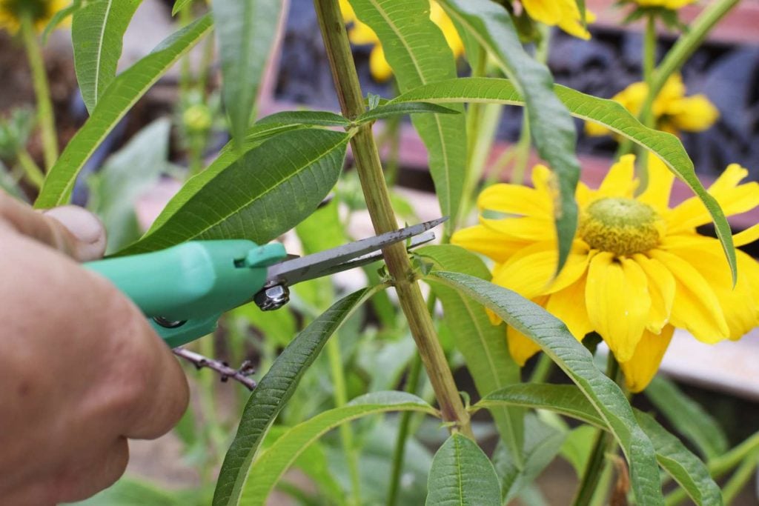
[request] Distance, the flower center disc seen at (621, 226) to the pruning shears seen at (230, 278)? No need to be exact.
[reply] Roughly 15cm
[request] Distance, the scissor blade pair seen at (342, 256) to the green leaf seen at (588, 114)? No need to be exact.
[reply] Roughly 8cm
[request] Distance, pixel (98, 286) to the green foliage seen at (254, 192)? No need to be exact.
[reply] Roughly 6cm
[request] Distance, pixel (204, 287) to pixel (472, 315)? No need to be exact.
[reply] Roughly 11cm
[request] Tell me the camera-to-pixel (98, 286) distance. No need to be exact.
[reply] Roughly 24cm
